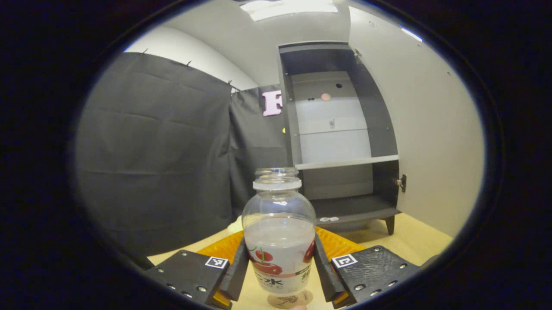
Q1. Camera distance of point (x=261, y=235)?
A1. 8.1 cm

Q2. Camera distance of point (x=210, y=249)?
A2. 8.0 cm

Q3. Camera distance of point (x=325, y=237)?
A3. 10.1 cm

Q4. Camera distance of point (x=256, y=239)?
A4. 8.2 cm

Q5. Camera distance of point (x=294, y=258)?
A5. 7.6 cm

Q6. Camera distance of point (x=289, y=206)?
A6. 9.1 cm

Q7. How much is the distance from point (x=237, y=240) to point (x=325, y=237)?
A7. 8.2 cm

